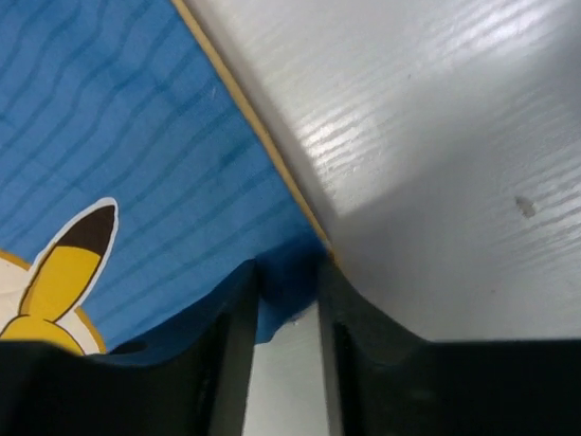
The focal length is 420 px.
Q: Which lies at a shorter distance from the camera: the spot at pixel [67, 191] or the spot at pixel [442, 120]?
A: The spot at pixel [442, 120]
Q: Relative to the camera, is the spot at pixel [555, 108] nearer than the spot at pixel [307, 338]?
A: Yep
Q: What's the camera's distance to the spot at pixel [515, 268]? A rough figure will do. Spell it out.
A: One hundred twenty-four millimetres
Q: What's the distance from my viewpoint to the spot at pixel [275, 161]? A rough figure will do. Spell it out.
A: One hundred thirty-seven millimetres
